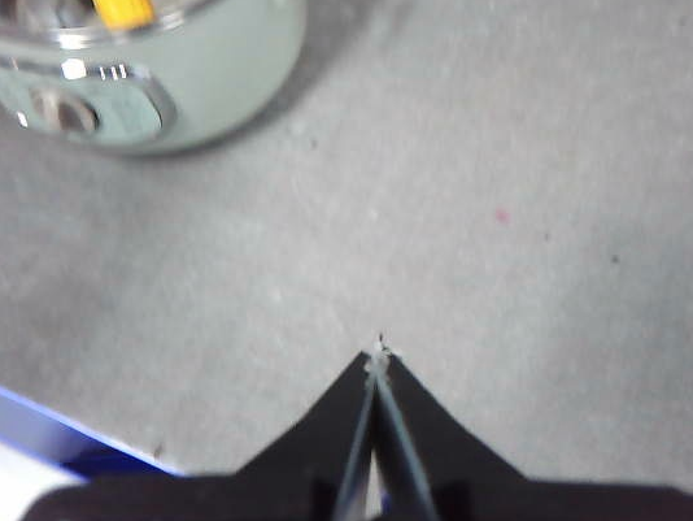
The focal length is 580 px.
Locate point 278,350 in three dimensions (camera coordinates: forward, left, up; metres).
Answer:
(0.416, 0.048, -0.063)

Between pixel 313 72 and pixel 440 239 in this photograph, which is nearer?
pixel 440 239

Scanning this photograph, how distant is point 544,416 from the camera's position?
0.395 m

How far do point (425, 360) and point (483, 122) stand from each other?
20.3 cm

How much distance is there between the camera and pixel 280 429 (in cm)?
39.9

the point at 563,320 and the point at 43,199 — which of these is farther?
the point at 43,199

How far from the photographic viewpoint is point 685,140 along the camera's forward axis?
46.2 cm

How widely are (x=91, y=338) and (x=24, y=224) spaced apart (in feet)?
0.348

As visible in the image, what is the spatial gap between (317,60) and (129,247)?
8.52 inches

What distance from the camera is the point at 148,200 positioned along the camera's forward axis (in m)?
0.457

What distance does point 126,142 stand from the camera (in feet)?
1.354

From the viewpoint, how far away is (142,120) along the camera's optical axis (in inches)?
15.43

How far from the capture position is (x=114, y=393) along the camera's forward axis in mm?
409

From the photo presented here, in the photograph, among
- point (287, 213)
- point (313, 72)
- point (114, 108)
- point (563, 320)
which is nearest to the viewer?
point (114, 108)

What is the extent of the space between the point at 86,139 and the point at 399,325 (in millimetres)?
249

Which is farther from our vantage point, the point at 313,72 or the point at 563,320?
the point at 313,72

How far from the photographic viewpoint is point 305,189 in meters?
0.458

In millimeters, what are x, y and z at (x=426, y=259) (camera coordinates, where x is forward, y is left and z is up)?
(436, -60, 1)

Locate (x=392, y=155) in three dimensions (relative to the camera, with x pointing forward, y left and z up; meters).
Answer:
(0.466, -0.037, 0.084)

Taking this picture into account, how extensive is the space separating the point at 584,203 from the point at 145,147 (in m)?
0.331

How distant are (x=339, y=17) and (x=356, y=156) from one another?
5.44 inches

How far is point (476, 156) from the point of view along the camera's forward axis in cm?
46.3

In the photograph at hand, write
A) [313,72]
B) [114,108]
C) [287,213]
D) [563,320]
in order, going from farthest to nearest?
[313,72] → [287,213] → [563,320] → [114,108]
